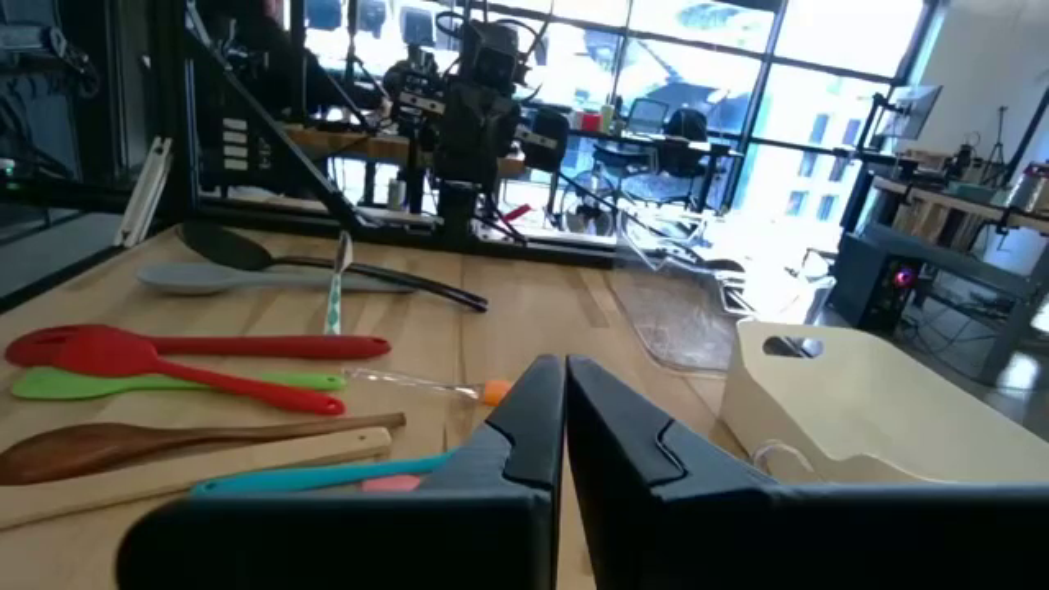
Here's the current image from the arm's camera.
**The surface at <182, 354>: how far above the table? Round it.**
0 cm

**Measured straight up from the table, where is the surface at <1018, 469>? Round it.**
6 cm

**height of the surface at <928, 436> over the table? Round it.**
4 cm

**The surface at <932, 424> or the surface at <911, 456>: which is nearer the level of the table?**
the surface at <911, 456>

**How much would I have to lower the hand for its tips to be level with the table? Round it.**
18 cm

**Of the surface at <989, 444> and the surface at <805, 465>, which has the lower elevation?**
the surface at <805, 465>

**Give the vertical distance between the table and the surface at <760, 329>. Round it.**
7 cm

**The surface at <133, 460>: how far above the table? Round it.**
0 cm

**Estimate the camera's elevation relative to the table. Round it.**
24 cm

